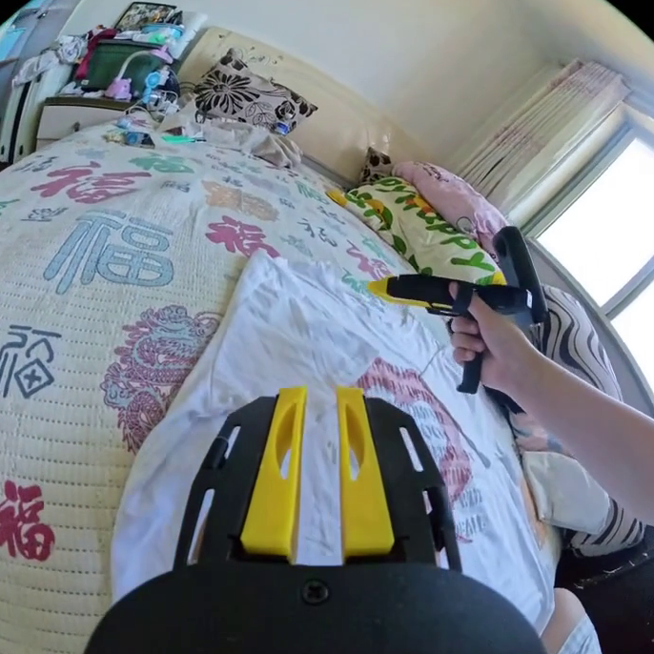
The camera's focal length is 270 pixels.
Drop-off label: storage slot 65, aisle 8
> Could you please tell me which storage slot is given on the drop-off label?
The label gives storage slot 65.
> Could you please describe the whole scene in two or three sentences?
A bedroom is seen from above a bed with a pale quilt decorated with colourful Chinese characters, and a white T-shirt is spread out on it. A person's hand holds a black and yellow gripper on the right, while another black and yellow gripper is in the foreground. Pillows, a bright window with a curtain, and a cluttered bedside cabinet surround the bed.
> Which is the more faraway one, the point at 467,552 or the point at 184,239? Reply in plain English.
As for the point at 467,552 and the point at 184,239, the farther away is the point at 184,239.
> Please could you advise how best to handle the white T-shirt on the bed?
Pinch an edge gently and lift slowly.
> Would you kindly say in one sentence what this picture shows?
It shows a white garment laid out on a patterned bed, with two black and yellow grippers positioned over it.
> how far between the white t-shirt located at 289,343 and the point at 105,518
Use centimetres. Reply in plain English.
The direct distance between the white t-shirt located at 289,343 and the point at 105,518 works out to 25.2 cm.
